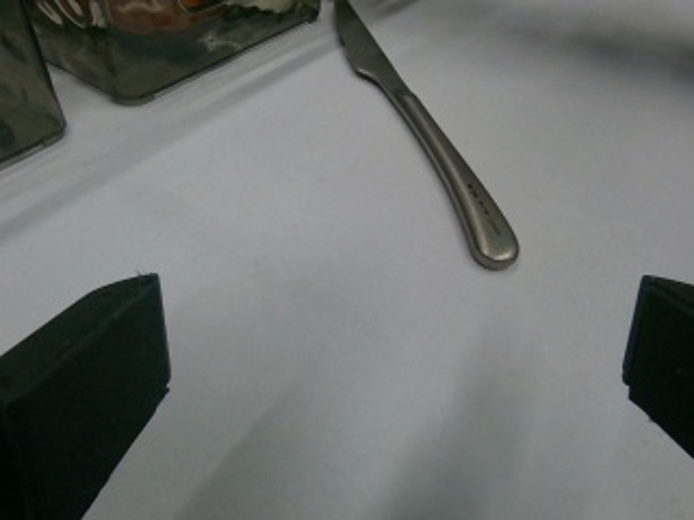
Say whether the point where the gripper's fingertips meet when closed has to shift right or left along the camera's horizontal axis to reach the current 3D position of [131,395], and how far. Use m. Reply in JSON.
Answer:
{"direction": "left", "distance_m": 0.045}

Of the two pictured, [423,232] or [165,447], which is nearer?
[165,447]

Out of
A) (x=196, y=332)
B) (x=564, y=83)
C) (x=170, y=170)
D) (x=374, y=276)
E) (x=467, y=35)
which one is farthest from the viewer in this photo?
(x=467, y=35)

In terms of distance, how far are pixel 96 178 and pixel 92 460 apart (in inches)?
5.49

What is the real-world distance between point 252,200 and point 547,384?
0.122 m

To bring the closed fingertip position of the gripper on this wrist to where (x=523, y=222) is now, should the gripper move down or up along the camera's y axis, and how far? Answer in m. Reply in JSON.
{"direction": "up", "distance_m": 0.023}

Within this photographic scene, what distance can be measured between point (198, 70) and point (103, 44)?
0.048 meters

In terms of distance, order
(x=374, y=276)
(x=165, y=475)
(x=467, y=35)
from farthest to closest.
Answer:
(x=467, y=35), (x=374, y=276), (x=165, y=475)

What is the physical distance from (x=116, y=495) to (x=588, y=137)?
0.838ft

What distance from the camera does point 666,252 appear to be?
7.60 inches

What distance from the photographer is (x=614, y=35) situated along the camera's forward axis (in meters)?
0.347

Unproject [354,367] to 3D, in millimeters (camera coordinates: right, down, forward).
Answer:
(2, 32, 140)

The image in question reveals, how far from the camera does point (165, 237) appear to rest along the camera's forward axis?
0.163m

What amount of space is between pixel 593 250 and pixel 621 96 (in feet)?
0.493

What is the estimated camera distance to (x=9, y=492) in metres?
0.053

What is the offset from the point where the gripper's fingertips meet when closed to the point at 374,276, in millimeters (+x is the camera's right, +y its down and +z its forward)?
(-2, -2, 51)

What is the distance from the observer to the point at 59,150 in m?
0.185

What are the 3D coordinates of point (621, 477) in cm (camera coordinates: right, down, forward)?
(7.6, 6.0, 12.8)

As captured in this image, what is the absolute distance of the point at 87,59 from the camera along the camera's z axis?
0.201m

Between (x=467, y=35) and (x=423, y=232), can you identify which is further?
(x=467, y=35)

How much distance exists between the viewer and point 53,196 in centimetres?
16.9

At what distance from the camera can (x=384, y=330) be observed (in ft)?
0.493

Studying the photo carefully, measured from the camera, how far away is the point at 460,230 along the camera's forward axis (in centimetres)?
18.5

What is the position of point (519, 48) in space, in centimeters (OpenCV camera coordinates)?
(11.4, -14.0, 30.8)

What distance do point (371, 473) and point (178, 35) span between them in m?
0.195

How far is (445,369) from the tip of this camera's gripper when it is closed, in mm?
44

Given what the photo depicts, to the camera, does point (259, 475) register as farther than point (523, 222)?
No
